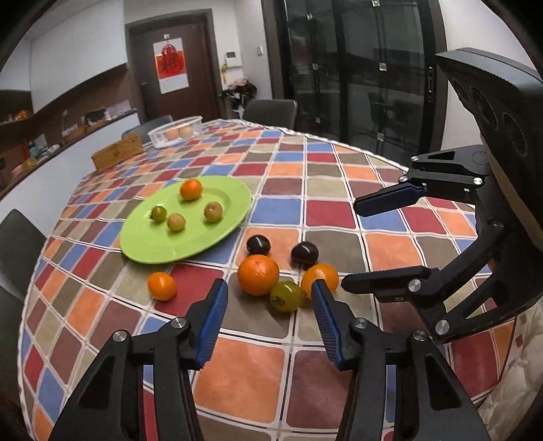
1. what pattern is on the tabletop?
multicoloured checks or patchwork
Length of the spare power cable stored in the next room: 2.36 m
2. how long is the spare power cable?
The spare power cable is 2.36 m long.
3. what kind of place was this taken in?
It's an indoor room with a long table, chairs and dark doors.
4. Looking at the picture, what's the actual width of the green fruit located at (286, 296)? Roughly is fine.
About 3 cm.
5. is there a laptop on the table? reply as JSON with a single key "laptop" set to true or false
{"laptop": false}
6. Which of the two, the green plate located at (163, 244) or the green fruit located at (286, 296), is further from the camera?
The green plate is more distant.
